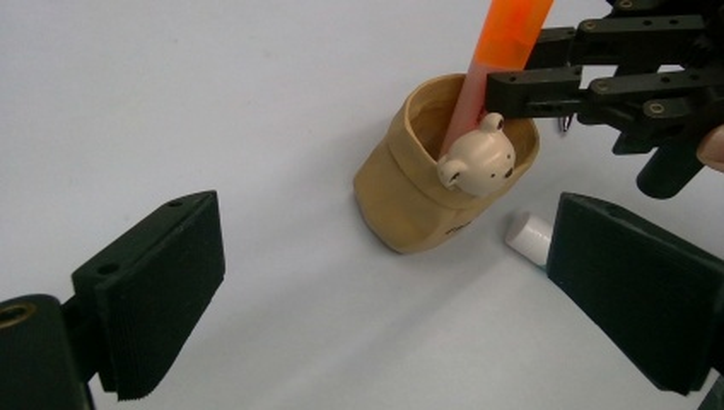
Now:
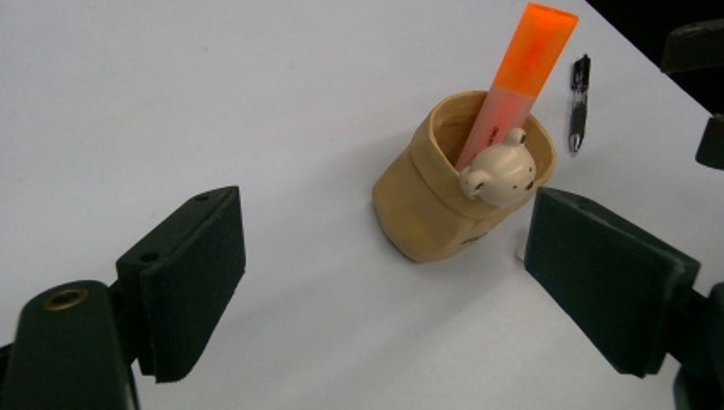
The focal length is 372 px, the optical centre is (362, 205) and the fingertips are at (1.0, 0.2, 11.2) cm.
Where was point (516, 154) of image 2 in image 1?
[494, 141]
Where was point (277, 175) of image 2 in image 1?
[255, 170]
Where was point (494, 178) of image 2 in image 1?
[470, 167]
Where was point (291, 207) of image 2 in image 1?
[270, 203]
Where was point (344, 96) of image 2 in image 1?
[322, 84]
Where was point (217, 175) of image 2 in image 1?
[193, 173]
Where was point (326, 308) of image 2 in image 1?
[309, 306]
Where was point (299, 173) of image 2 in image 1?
[278, 167]
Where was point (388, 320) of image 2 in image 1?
[373, 315]
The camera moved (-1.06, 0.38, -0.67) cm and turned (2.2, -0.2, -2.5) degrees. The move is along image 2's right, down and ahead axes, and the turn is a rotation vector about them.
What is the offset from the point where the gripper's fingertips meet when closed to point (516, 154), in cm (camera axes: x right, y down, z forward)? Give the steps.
Match in image 1: (494, 141)
Lens distortion: small
Without the rotation = (494, 141) rotated by (-2.2, 0.2, 2.5) degrees = (497, 161)
Disparity in x = 497 − 516 = -19 px
Pixels from centre = 497 − 362 = 135 px
Depth = (focal length × move right − pixels from centre × move ahead) / disparity = (372 × (-1.06) − 135 × (-0.67)) / (-19) = (-394.32 − (-90.45)) / (-19) = -303.87 / (-19) = 16.0 cm
Right of the camera = (x − centre x) × depth / focal length = (516 − 362) × 16.0 / 372 = 6.6 cm
Down from the camera = (y − centre y) × depth / focal length = (154 − 205) × 16.0 / 372 = -2.2 cm
Offset = (right, down, depth) − fingertips = (6.6, -2.2, 16.0) − (1.0, 0.2, 11.2) = (5.6, -2.4, 4.8) cm
Is that point where the fingertips would close? no
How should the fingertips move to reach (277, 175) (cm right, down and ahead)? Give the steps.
Match in image 1: (255, 170)
Lens distortion: small
Without the rotation = (255, 170) rotated by (-2.2, 0.2, 2.5) degrees = (258, 180)
Disparity in x = 258 − 277 = -19 px
Pixels from centre = 258 − 362 = -104 px
Depth = (focal length × move right − pixels from centre × move ahead) / disparity = (372 × (-1.06) − (-104) × (-0.67)) / (-19) = (-394.32 − 69.68) / (-19) = -464 / (-19) = 24.4 cm
Right of the camera = (x − centre x) × depth / focal length = (277 − 362) × 24.4 / 372 = -5.6 cm
Down from the camera = (y − centre y) × depth / focal length = (175 − 205) × 24.4 / 372 = -2.0 cm
Offset = (right, down, depth) − fingertips = (-5.6, -2.0, 24.4) − (1.0, 0.2, 11.2) = (-6.6, -2.2, 13.2) cm
Is that point where the fingertips would close? no
